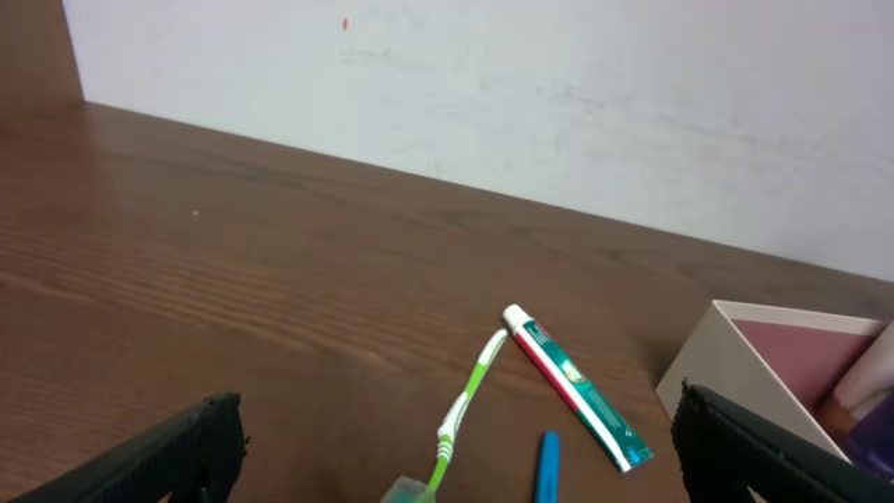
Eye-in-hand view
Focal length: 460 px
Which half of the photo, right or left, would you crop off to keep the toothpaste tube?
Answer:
left
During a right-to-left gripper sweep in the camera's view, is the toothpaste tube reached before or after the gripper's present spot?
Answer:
before
